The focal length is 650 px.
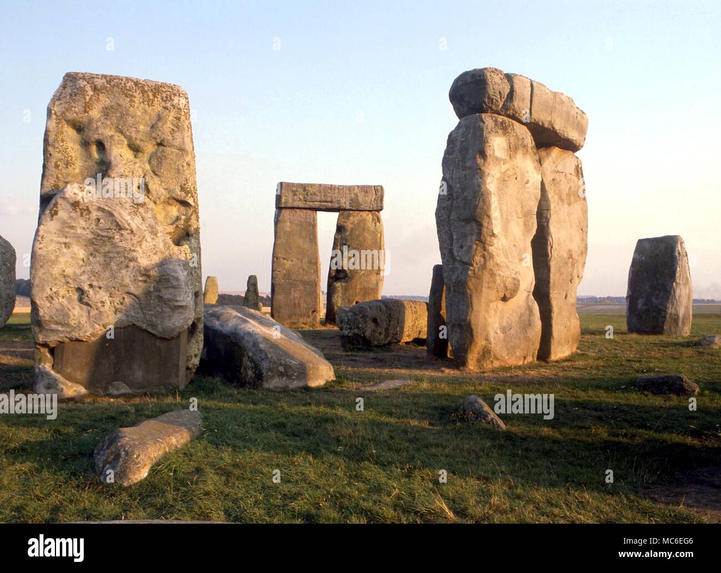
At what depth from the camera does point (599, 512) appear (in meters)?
3.74

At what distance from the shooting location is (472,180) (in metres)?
8.82

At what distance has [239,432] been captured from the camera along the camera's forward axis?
505cm

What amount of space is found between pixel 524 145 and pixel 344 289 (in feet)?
30.4

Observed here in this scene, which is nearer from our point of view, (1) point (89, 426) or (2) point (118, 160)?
(1) point (89, 426)

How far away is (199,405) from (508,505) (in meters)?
3.23

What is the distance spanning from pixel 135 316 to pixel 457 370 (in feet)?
14.1

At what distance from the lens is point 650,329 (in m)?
14.2

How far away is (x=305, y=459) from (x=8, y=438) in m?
2.18

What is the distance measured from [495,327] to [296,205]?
30.7 feet

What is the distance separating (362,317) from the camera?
37.2 ft

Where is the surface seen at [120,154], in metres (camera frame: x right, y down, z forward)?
(-2.55, -1.40, 6.91)

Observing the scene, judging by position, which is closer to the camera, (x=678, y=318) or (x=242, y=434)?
(x=242, y=434)

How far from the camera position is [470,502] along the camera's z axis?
12.3 ft

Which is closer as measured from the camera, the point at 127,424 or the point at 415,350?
the point at 127,424

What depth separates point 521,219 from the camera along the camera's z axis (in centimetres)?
954

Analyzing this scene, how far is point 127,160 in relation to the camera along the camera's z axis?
695cm

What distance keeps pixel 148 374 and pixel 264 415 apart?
1723 mm

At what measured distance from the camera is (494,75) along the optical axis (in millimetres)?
9008

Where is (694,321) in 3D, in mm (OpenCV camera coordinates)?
(10209, 1078, 19953)

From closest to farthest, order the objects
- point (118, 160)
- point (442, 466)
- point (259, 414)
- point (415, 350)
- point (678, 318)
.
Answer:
point (442, 466), point (259, 414), point (118, 160), point (415, 350), point (678, 318)

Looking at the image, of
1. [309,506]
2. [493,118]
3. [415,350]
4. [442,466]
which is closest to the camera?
[309,506]

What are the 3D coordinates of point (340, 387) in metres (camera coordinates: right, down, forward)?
(-0.23, 1.13, 7.29)
